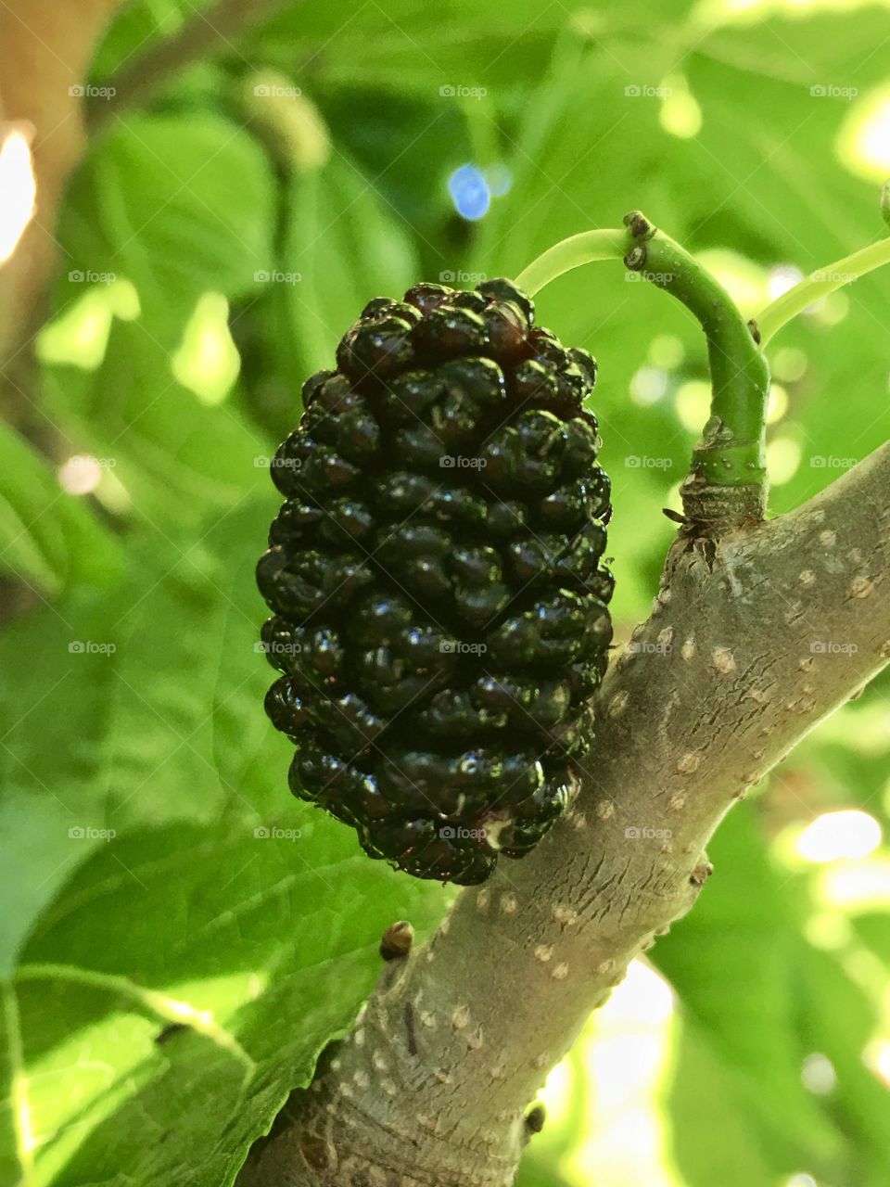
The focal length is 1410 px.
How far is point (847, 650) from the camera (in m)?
0.064
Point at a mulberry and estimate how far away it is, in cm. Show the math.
Pixel: (443, 580)
Endpoints: (428, 874), (452, 289)
Size in pixels = √((452 − 428)² + (874 − 289)²) = 585 px
Physical size ≈ 2.7 cm
Distance = focal length × physical size ÷ size in pixels = 1410 × 2.7 ÷ 585 = 6.5 cm
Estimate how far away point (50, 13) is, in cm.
8.6
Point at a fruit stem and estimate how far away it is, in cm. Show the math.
Pixel: (725, 350)
Endpoints: (616, 232), (761, 514)
Size in pixels = √((761 − 616)² + (514 − 232)²) = 317 px
Physical size ≈ 1.5 cm
Distance = focal length × physical size ÷ size in pixels = 1410 × 1.5 ÷ 317 = 6.7 cm
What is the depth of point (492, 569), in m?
0.063
